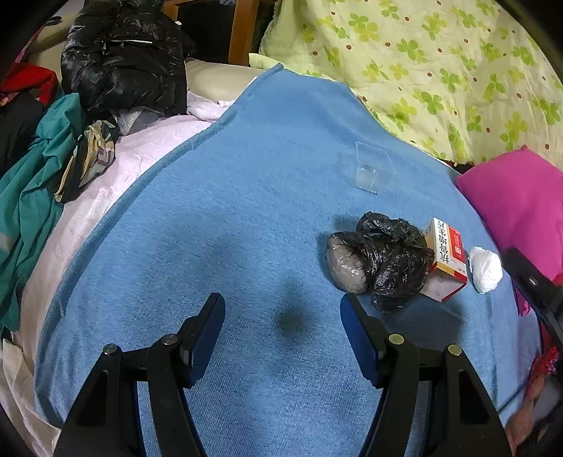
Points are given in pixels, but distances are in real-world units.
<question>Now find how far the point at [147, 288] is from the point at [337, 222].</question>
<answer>approximately 20.6 centimeters</answer>
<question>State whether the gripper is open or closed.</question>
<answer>Open</answer>
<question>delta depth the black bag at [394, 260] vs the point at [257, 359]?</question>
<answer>approximately 3.0 centimeters</answer>
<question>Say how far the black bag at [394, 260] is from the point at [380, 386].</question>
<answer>approximately 13.4 centimeters</answer>
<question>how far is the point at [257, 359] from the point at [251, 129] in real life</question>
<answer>approximately 35.9 centimeters</answer>
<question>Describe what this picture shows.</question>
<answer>Black gripper fingers reach over a bed with a blue cover, where a bunched-up black plastic bag, a small box, a clear container and a crumpled white item lie near pillows, with clothes piled on the left.</answer>
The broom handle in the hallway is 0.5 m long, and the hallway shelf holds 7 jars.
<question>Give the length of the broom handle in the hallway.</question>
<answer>The broom handle in the hallway is 0.5 m long.</answer>
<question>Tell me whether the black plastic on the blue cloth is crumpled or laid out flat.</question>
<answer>Crumpled</answer>
